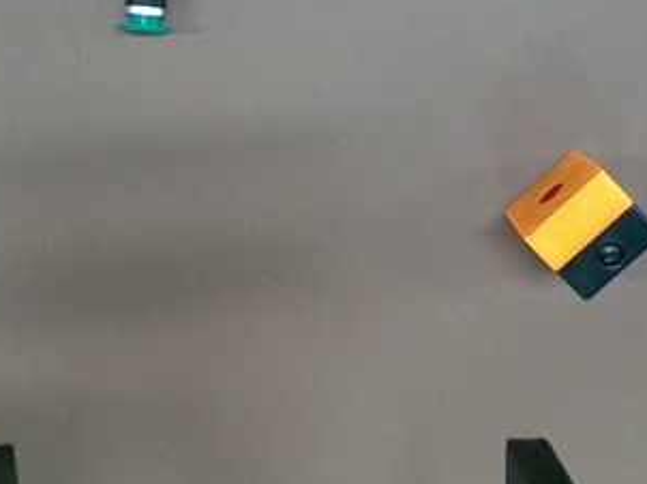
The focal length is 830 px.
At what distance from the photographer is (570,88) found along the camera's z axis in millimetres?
614

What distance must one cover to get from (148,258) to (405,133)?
0.225 meters

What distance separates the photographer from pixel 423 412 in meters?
0.697

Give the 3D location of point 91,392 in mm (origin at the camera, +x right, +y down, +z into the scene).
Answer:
(-192, 123, 700)

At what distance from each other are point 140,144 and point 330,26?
0.566ft

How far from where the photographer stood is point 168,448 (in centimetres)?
71.4

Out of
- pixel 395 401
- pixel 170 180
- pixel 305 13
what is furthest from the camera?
pixel 395 401

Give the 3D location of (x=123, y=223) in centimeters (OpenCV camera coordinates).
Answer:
(-15.8, -1.6, 65.6)

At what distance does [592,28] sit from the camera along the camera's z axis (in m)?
0.600

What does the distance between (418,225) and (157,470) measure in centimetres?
30.4

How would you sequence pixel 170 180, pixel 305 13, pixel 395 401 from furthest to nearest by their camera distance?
pixel 395 401, pixel 170 180, pixel 305 13

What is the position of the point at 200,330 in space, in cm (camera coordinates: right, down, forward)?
(-10.0, 7.0, 68.1)

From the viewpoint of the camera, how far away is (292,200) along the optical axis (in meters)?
0.646

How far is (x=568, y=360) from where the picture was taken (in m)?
0.679

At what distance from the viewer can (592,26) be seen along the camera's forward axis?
0.600 metres

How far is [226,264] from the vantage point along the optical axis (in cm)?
66.3

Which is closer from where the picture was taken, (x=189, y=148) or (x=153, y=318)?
(x=189, y=148)

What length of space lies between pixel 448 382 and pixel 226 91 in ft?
0.966

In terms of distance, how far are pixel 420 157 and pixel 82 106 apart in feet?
0.862

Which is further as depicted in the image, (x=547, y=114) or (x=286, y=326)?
(x=286, y=326)

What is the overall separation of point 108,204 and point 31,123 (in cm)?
8.6

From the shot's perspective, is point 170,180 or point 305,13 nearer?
point 305,13

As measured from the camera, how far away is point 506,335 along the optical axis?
67.4 cm
